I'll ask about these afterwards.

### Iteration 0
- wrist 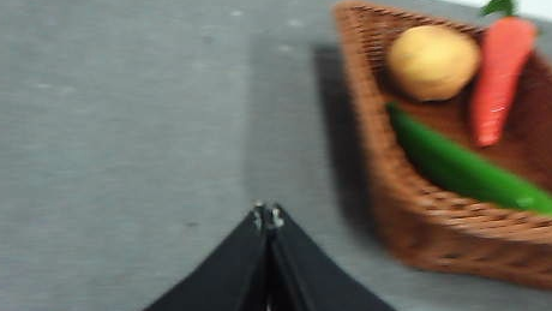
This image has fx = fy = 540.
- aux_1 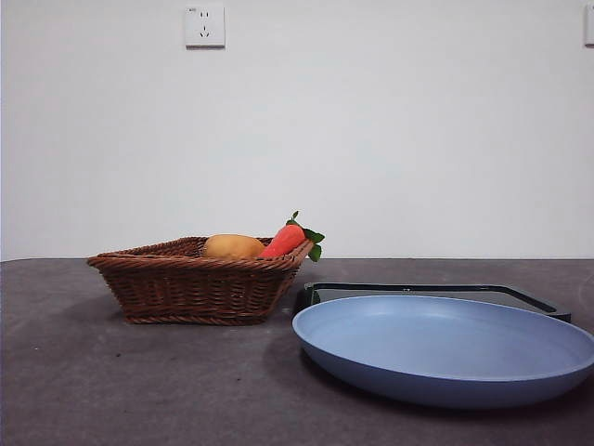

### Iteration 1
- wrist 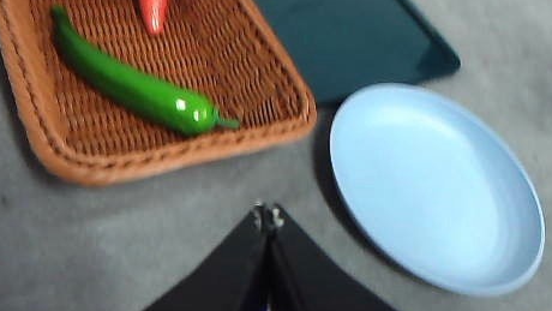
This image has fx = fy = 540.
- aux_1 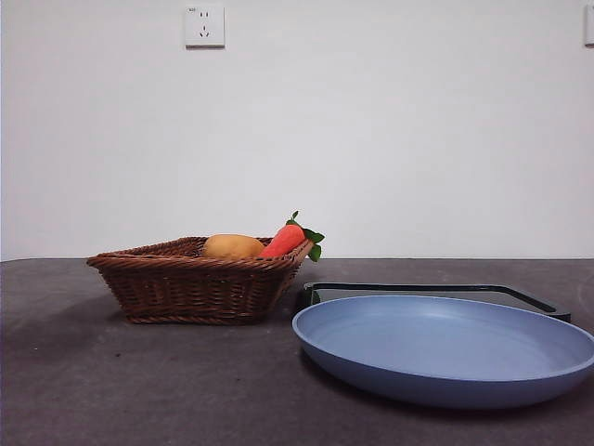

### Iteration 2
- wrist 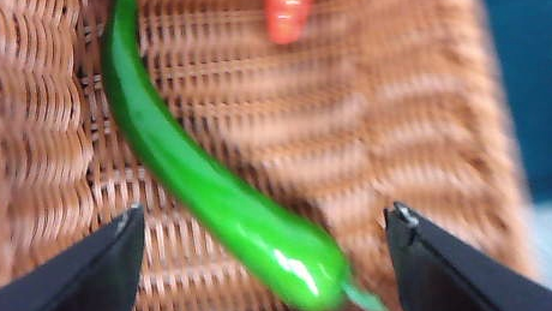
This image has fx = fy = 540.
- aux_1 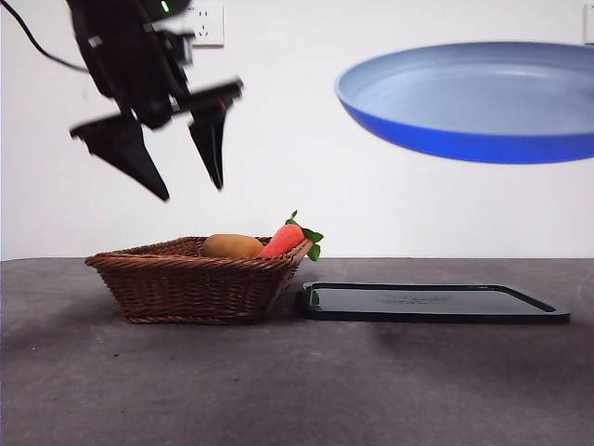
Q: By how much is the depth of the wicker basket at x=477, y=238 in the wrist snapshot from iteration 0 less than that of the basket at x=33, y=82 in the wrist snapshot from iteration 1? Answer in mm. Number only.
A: 65
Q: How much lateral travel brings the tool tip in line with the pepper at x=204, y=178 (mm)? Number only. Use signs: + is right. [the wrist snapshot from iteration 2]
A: -26
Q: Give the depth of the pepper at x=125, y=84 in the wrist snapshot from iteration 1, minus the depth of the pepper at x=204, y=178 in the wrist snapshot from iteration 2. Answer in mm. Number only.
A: 165
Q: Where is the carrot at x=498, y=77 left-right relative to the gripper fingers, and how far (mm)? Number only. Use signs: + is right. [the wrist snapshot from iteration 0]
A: +191
